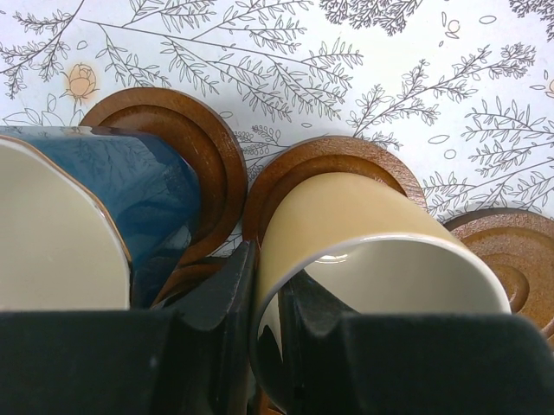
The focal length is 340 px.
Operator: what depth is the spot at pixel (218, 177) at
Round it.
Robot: 20 centimetres
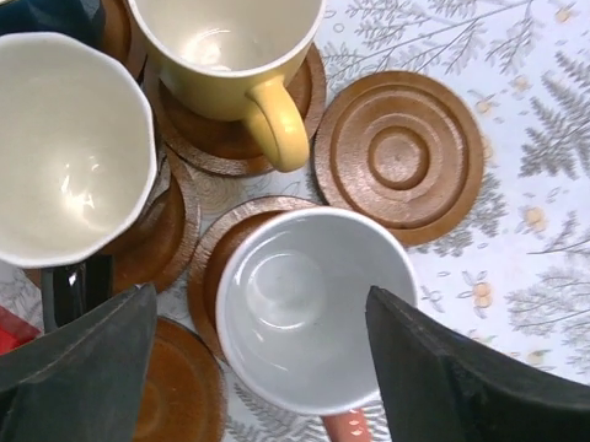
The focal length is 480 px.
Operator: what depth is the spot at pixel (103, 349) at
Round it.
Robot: 10 centimetres
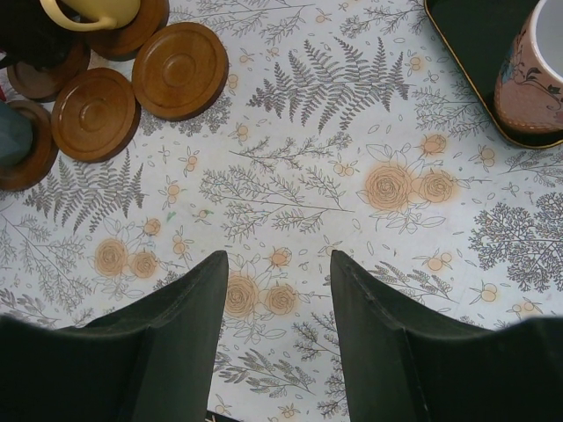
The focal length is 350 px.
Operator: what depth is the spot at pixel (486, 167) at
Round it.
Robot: 30 centimetres
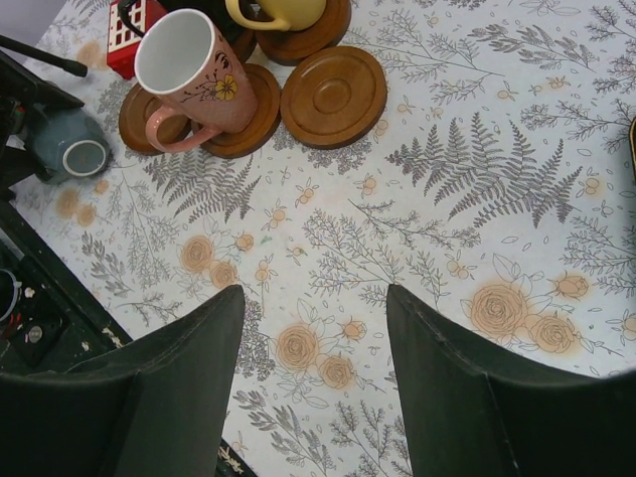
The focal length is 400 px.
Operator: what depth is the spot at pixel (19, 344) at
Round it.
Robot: 46 centimetres
